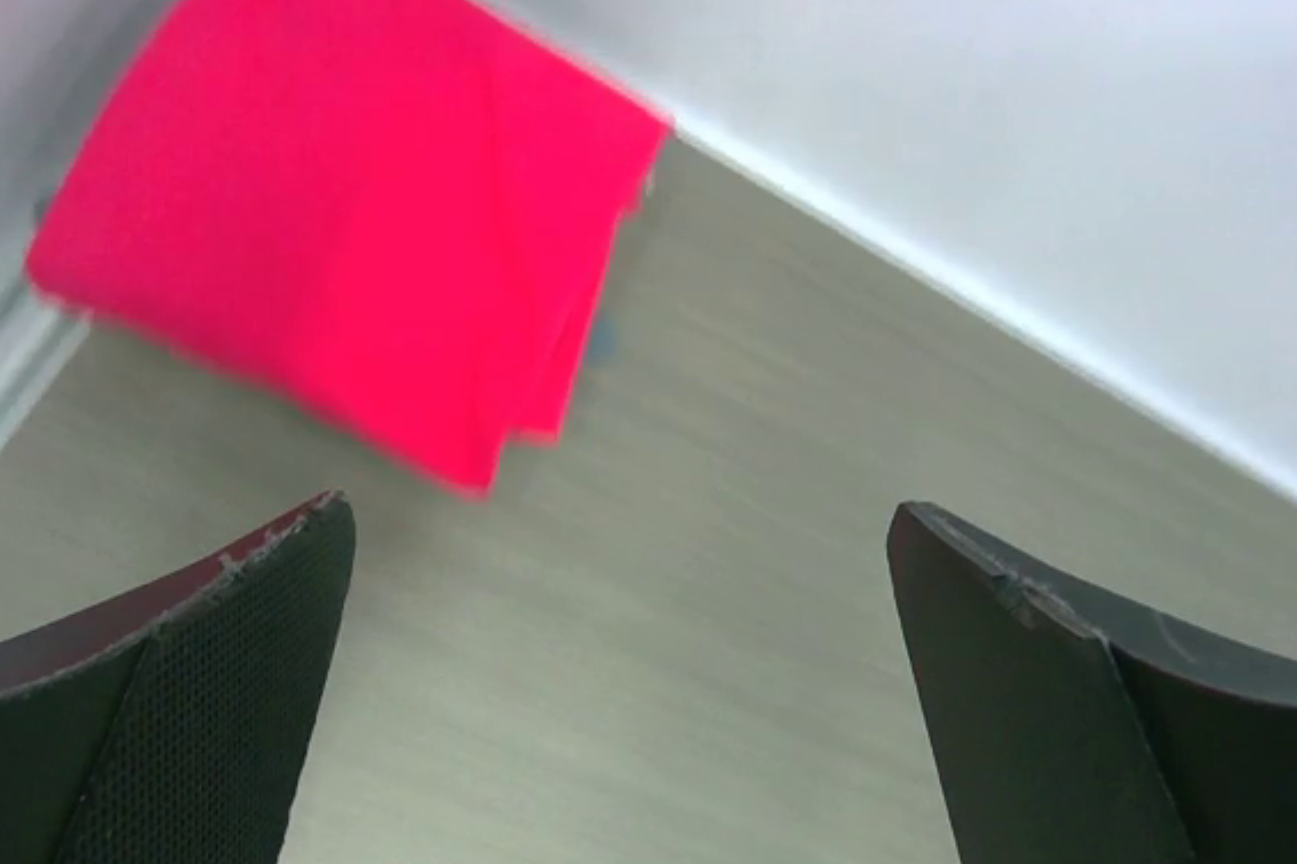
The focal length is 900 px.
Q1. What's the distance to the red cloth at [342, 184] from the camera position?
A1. about 0.406 m

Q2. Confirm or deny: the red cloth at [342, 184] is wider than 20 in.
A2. no

